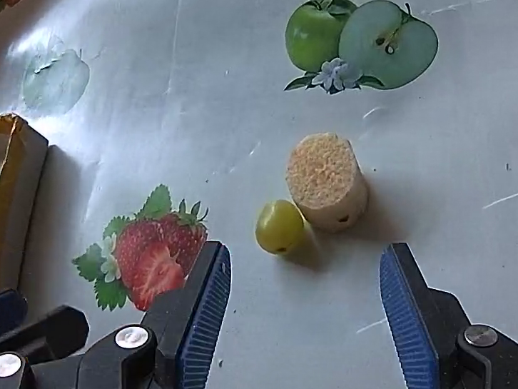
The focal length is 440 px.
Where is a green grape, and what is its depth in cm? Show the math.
Position in the image: (280, 225)
Endpoints: (266, 203), (292, 252)
Size in the image = sqrt((292 - 266)**2 + (252 - 203)**2) = 55 px
Actual size ~ 2.6 cm
Depth = focal length * actual size / size in the image = 440 * 2.6 / 55 = 20.8 cm
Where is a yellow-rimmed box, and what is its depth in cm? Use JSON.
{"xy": [4, 177], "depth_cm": 24.7}
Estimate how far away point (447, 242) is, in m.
0.19
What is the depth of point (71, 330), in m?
0.14
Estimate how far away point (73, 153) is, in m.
0.29
